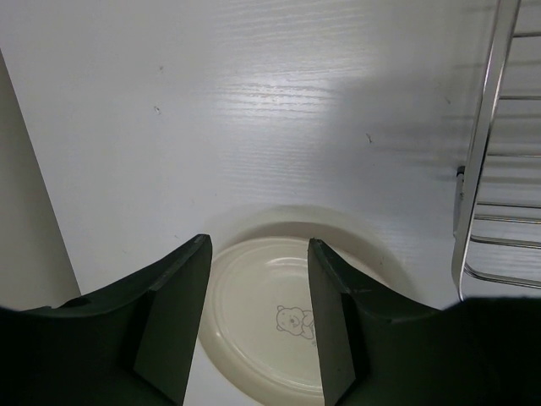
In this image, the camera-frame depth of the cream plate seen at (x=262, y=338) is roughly 33.1 centimeters.
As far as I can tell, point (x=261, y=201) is 27.4 centimeters from the camera.
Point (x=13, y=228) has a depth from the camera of 34.2 centimeters.
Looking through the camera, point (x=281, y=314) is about 31.1 centimeters away.
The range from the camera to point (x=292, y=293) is 29.8 centimeters.
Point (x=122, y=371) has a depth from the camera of 6.6 centimeters.
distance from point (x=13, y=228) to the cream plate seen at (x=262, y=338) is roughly 28.1 centimeters
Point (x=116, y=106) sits 28.3 centimeters from the camera.
